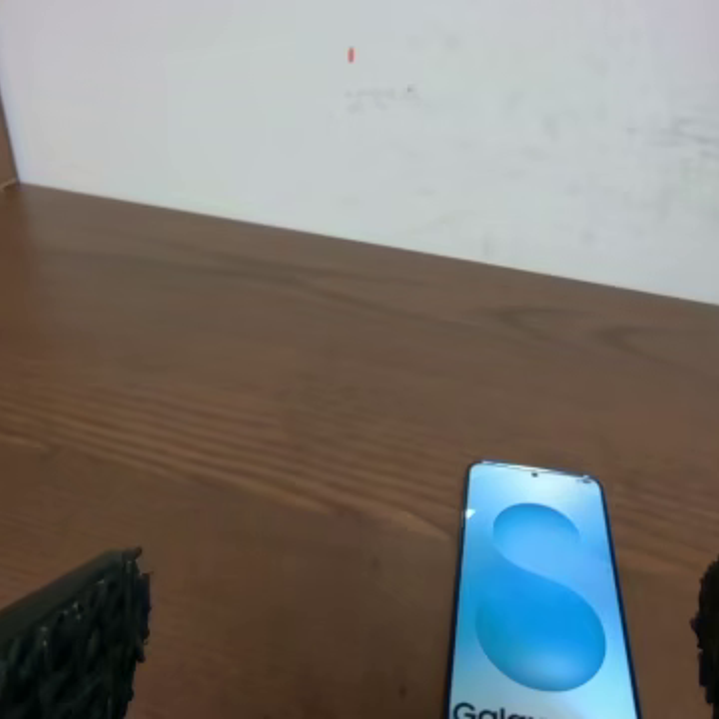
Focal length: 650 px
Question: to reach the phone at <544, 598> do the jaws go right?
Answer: yep

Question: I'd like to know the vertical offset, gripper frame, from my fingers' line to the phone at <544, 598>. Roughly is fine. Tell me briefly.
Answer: Estimate: 15 centimetres down.

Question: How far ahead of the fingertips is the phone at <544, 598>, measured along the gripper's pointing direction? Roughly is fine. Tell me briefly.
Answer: Approx. 14 centimetres.

